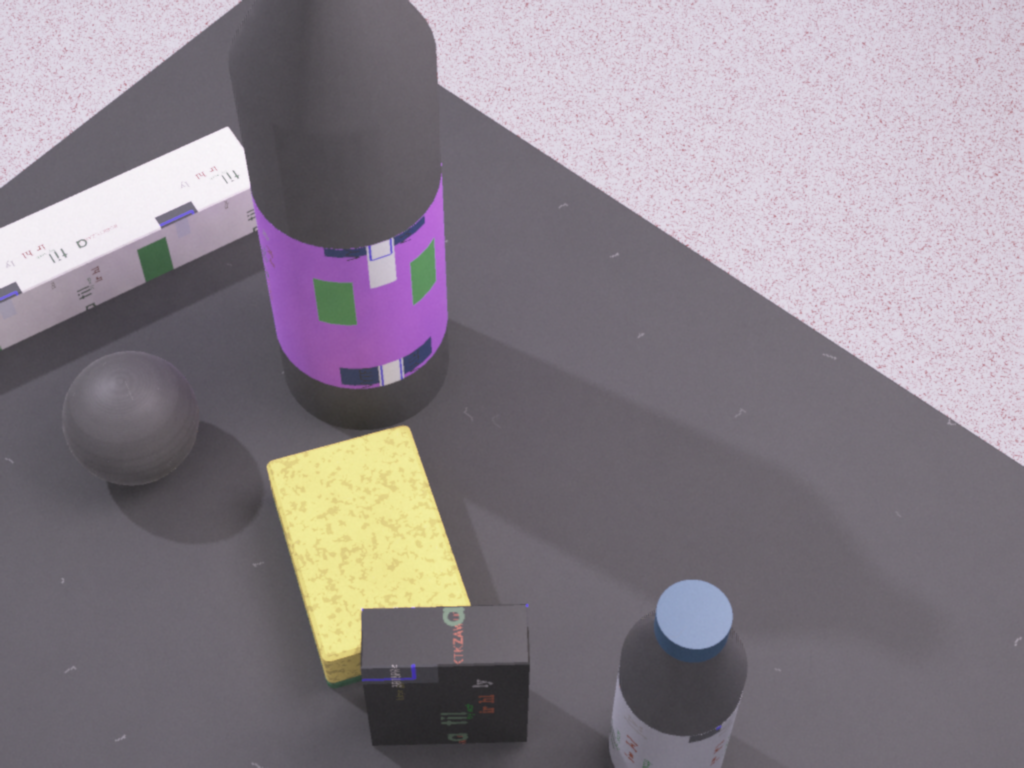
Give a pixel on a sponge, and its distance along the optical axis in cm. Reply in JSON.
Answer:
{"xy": [362, 539], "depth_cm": 85.9}

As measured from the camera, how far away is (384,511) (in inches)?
34.14

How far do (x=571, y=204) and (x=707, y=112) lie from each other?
3.697ft

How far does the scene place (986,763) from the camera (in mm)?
837

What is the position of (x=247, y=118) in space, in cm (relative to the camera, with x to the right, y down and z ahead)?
(-11.1, -11.1, 75.4)

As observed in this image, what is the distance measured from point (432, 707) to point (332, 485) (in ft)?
0.427

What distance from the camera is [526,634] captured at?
772 millimetres

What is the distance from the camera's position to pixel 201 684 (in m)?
0.855

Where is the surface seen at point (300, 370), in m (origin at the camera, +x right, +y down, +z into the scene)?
(-0.106, -0.007, 0.905)

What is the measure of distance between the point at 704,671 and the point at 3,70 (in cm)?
163.8

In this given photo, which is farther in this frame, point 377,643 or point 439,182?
point 439,182

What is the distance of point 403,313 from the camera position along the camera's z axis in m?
0.857

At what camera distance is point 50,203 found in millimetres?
1011

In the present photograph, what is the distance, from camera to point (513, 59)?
7.038 feet

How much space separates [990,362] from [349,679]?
48.25 inches

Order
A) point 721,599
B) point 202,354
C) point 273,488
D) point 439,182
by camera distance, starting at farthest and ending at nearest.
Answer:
point 202,354 → point 273,488 → point 439,182 → point 721,599

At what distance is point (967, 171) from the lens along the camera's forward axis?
2057 millimetres

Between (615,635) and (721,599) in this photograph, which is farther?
(615,635)
